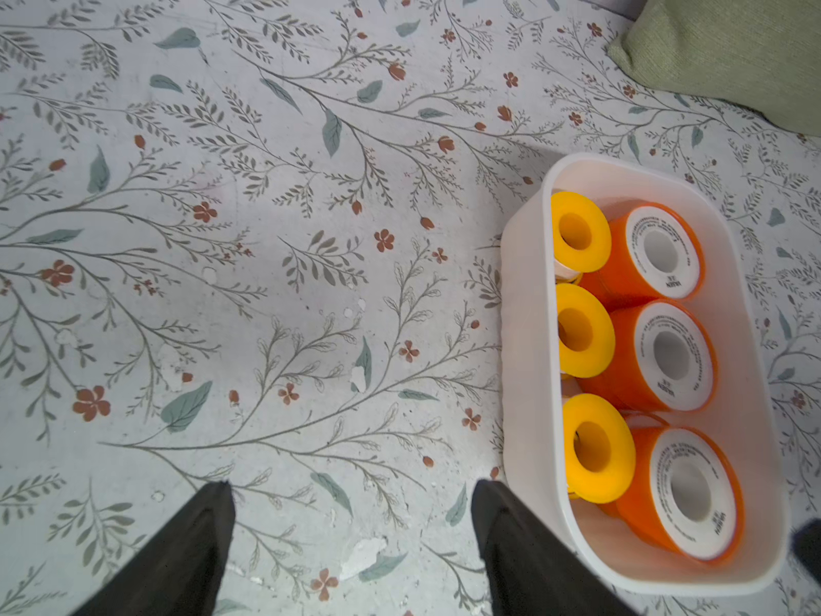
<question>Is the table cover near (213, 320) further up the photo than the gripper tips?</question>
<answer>Yes.</answer>
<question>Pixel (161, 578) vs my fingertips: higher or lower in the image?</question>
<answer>In the image, pixel (161, 578) appears lower than the fingertips.</answer>
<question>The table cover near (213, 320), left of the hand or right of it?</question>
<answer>The table cover near (213, 320)? left.</answer>
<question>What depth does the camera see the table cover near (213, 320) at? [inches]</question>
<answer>The camera is 8.5 inches from the table cover near (213, 320).</answer>
